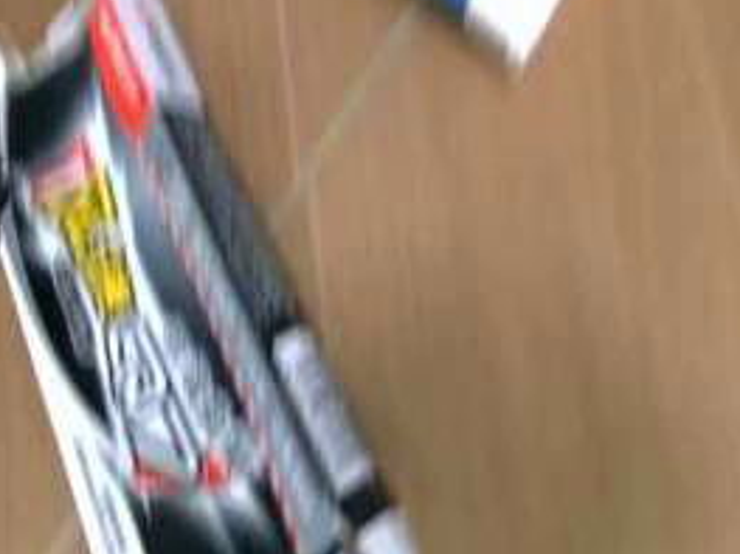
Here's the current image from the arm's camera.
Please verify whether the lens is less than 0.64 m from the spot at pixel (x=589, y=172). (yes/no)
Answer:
Yes.
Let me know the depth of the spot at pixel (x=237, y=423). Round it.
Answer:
The camera is 27 cm from the spot at pixel (x=237, y=423).
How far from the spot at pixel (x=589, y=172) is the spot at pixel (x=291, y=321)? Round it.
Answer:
About 12 cm.
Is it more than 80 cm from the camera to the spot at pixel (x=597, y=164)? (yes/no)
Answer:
No.
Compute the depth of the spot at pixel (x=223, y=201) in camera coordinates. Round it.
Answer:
About 29 cm from the camera.
